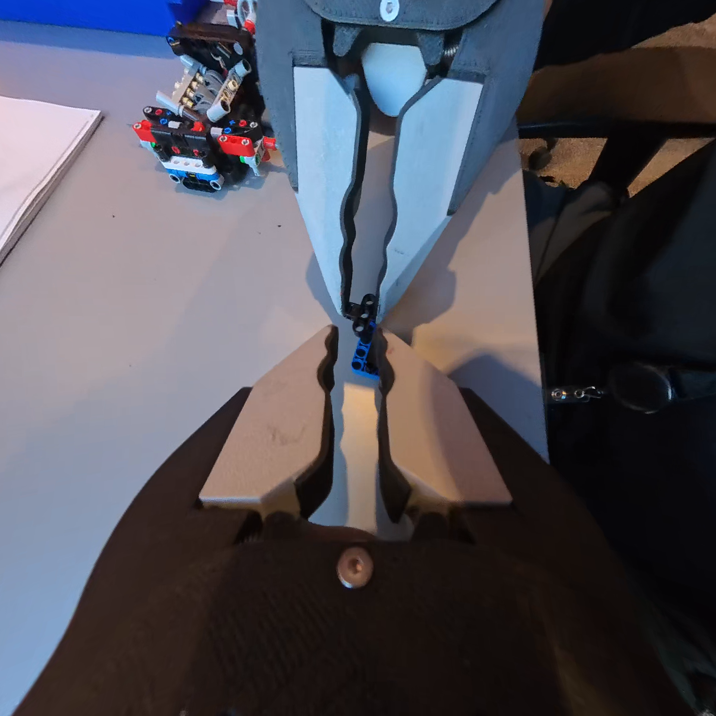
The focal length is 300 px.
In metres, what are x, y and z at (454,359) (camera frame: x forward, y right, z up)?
(0.178, 0.057, -0.001)

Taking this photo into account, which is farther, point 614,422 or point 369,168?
point 369,168

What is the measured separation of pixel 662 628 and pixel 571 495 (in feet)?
0.915

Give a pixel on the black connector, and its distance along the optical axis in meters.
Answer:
(364, 310), 0.162 meters

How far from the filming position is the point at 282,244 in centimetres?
20.6

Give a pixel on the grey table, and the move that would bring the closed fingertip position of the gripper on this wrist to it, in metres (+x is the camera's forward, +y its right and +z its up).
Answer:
(155, 310), offset (0.042, -0.130, 0.016)

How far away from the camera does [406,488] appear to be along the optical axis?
0.069 meters

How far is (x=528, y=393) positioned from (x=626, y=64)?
34.7 cm

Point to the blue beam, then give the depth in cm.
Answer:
(363, 354), 17.1 cm

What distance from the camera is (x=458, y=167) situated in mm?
113

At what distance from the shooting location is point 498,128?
0.105 m

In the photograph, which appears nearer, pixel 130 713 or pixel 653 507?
pixel 130 713

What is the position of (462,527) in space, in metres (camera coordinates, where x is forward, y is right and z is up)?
(0.060, 0.021, -0.034)

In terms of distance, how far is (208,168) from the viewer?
0.202 meters

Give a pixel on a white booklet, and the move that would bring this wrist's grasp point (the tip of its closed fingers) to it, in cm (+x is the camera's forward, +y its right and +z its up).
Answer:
[35,155], offset (8.2, -25.2, 14.3)

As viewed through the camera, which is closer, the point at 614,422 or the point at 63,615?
the point at 63,615

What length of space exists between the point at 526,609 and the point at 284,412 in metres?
0.065

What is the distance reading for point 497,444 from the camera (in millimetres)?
76

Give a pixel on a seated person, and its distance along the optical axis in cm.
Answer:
(639,310), 17.6 cm

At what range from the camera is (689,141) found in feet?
3.478

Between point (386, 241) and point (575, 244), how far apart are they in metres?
0.213

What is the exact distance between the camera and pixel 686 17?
0.195 meters

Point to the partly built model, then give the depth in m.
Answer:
[205,135], 0.190 m
